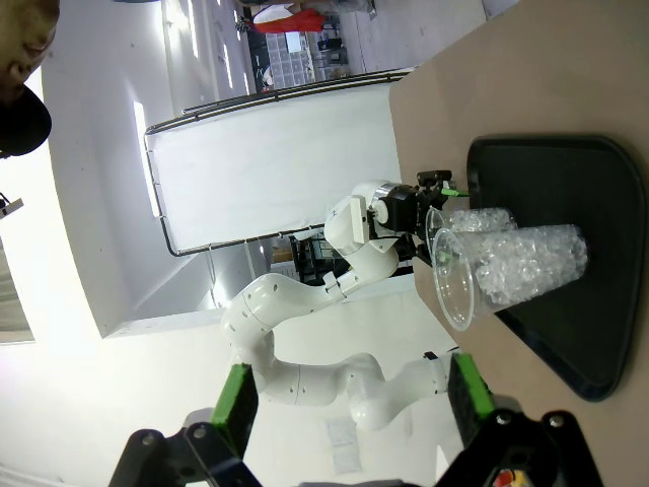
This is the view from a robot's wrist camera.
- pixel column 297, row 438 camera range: 88.1 in.
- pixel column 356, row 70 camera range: 209.0 in.
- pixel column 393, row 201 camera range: 22.3 in.
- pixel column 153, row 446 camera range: 3.3 in.
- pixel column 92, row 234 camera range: 87.5 in.
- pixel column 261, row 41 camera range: 266.2 in.
